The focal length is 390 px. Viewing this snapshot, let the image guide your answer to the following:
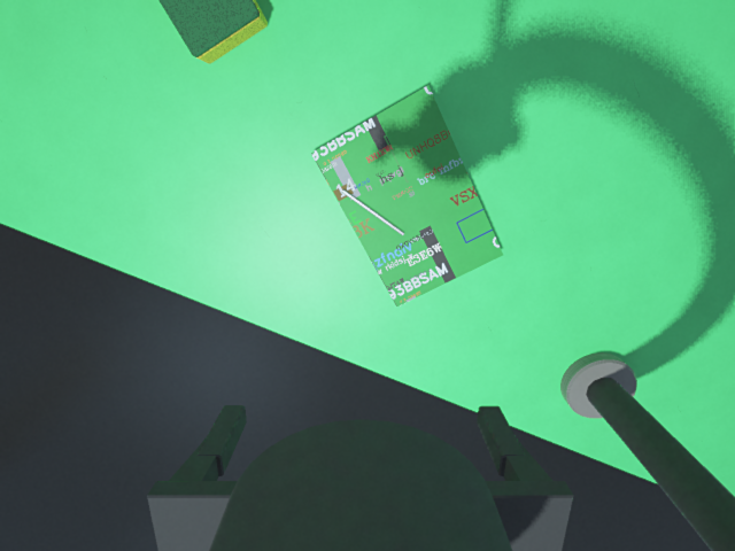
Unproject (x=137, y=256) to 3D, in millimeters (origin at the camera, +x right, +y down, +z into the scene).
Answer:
(-274, -23, 461)

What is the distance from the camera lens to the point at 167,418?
1.535 metres

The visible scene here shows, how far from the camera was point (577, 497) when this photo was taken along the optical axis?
65.67 inches

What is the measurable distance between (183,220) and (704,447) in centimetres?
76.5

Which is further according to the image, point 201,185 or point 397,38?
point 201,185

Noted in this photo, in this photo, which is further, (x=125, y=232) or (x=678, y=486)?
(x=125, y=232)

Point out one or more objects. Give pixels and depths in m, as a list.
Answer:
- book (411, 195): 0.422 m

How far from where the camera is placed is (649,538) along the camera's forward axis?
1.747 metres

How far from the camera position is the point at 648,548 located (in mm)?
1766

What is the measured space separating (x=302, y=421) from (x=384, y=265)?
4.177 ft

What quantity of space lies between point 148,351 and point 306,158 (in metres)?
1.323

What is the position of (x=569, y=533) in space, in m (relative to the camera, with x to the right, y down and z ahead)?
(0.902, 1.154, 1.736)

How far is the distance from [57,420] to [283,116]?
1.767 meters

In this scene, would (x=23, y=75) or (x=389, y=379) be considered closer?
(x=23, y=75)

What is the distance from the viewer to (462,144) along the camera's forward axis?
42.0 centimetres

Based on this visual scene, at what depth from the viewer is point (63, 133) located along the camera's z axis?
416mm

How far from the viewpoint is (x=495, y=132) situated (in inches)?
16.38

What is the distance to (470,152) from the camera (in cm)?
42.2
